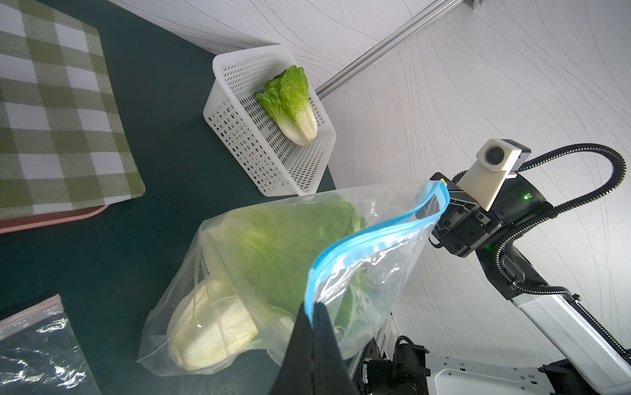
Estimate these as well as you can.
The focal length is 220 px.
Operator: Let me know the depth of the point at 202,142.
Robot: Depth: 0.373 meters.
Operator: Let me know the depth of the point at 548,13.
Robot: Depth: 0.545 meters.
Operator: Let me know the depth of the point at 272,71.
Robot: Depth: 0.568 meters.
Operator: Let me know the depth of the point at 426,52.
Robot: Depth: 0.677 meters.
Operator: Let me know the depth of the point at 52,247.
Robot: Depth: 0.199 meters.
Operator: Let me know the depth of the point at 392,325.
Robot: Depth: 0.763 meters.
